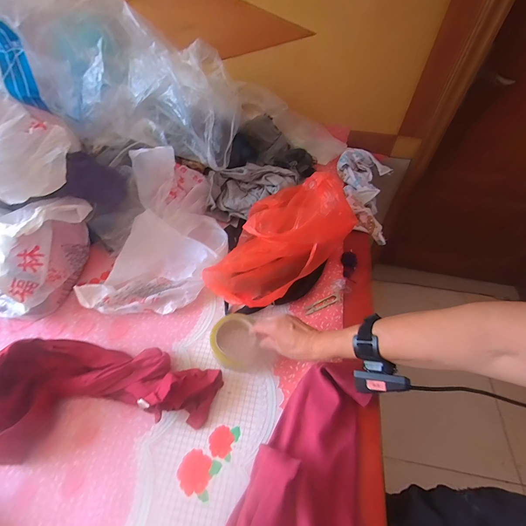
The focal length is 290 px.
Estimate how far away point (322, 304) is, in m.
0.637
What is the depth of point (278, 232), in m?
0.592
